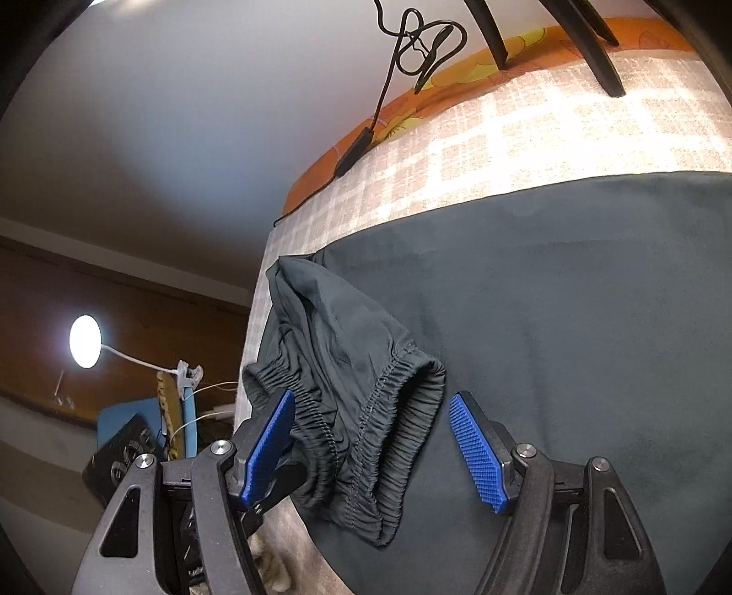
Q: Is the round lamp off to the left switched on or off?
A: The round lamp is switched on.
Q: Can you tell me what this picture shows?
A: Two gripper jaws with blue ridged pads reach over a dark grey piece of fabric with gathered elastic edges, laid on a pale checked cloth, with a glowing round lamp off to the left.
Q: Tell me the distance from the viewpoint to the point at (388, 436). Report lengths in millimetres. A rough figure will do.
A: 123 millimeters.
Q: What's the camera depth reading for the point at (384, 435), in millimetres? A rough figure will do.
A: 120 millimeters.
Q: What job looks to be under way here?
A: Handling or folding dark grey fabric
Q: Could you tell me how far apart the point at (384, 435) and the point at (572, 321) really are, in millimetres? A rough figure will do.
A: 92 millimeters.
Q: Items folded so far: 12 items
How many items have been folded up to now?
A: So far, 12 items have been folded.
